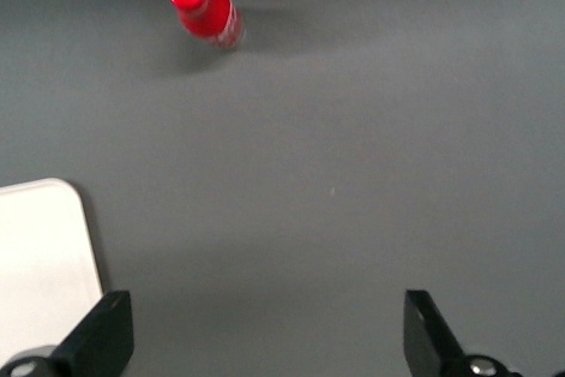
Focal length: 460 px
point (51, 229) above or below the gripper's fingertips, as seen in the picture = Above
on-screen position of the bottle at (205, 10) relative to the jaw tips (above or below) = Above
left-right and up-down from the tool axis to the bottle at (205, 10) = Left: 6.5 cm, up: 13.2 cm
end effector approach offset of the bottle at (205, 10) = 25.4 cm
